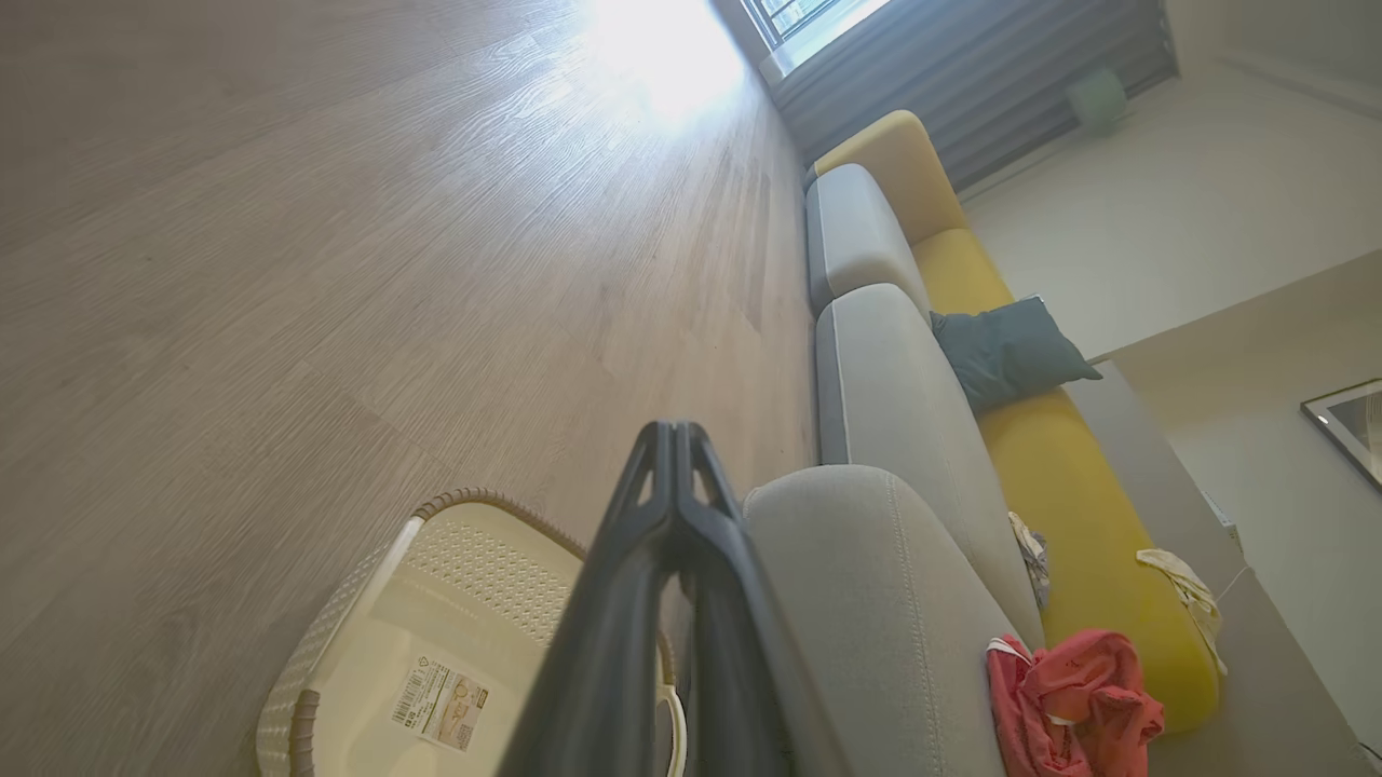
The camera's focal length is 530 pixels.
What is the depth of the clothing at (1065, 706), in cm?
48.4
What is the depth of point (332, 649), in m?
0.294
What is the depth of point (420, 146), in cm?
71.4
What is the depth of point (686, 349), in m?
1.087
